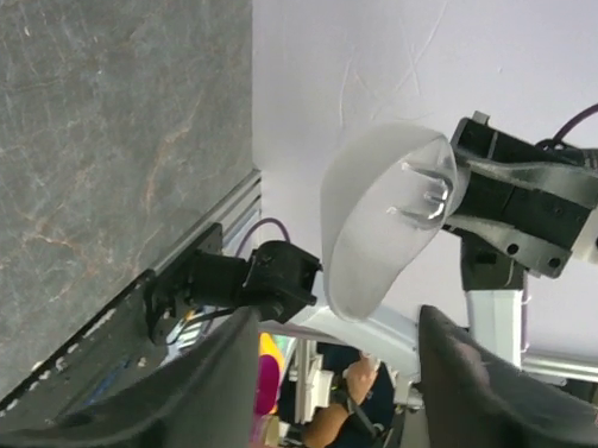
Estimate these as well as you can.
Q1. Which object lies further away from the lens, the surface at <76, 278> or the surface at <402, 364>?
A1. surface at <402, 364>

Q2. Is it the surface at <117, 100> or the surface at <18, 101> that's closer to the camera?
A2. surface at <18, 101>

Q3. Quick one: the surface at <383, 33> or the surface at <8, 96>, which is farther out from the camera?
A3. surface at <383, 33>

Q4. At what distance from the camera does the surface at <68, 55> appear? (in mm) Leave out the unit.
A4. 381

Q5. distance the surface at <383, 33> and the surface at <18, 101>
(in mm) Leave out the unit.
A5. 552

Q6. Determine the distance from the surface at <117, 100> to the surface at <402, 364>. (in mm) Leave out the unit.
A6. 431

